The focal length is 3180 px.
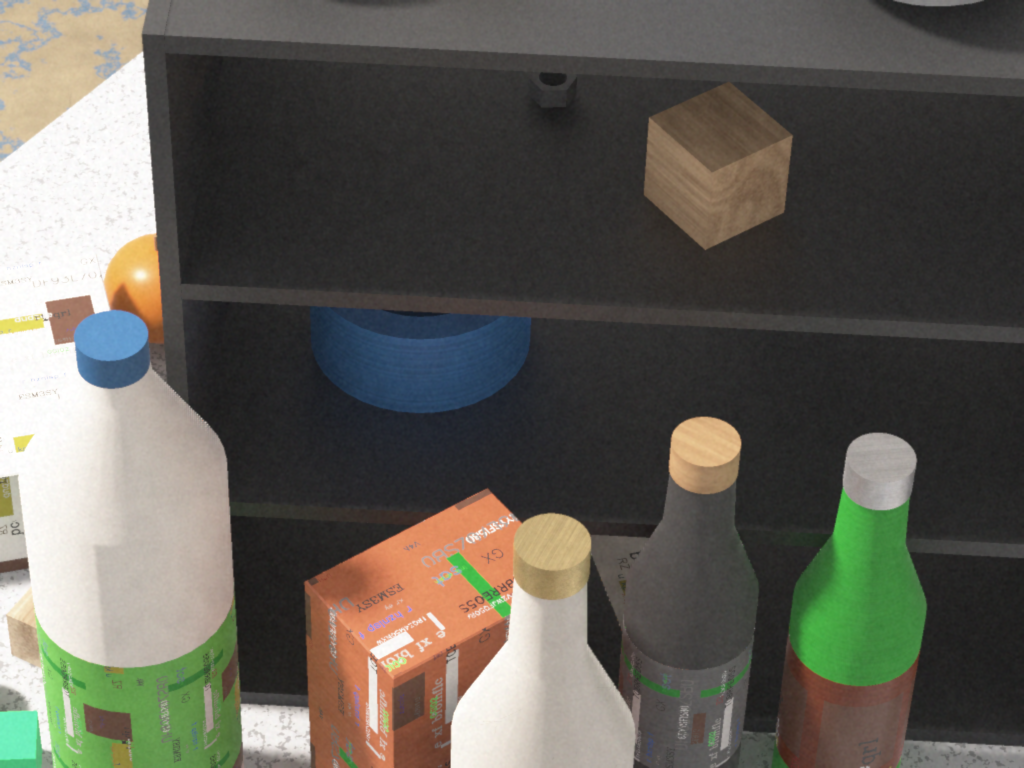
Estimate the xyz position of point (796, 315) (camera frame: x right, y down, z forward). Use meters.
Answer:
(0.122, -0.029, 1.358)

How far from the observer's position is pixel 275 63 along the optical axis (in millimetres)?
1473

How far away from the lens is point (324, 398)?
1507mm

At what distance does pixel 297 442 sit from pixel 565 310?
184 millimetres

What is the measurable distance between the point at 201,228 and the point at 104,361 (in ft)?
0.41

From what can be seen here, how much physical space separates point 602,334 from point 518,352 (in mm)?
51

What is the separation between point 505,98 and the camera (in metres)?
1.46

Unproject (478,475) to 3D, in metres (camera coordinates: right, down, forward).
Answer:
(-0.016, 0.042, 1.473)

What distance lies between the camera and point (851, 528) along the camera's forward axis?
138.1 cm

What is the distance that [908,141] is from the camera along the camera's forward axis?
4.735ft

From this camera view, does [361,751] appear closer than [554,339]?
Yes

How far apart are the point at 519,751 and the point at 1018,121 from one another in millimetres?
395

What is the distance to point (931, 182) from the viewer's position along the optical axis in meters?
1.42

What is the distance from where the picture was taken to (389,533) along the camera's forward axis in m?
1.63

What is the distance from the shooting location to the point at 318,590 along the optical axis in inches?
53.92

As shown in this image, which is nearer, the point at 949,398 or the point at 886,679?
the point at 886,679

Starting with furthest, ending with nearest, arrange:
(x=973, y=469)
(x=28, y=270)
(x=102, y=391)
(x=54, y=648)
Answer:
(x=28, y=270)
(x=973, y=469)
(x=54, y=648)
(x=102, y=391)
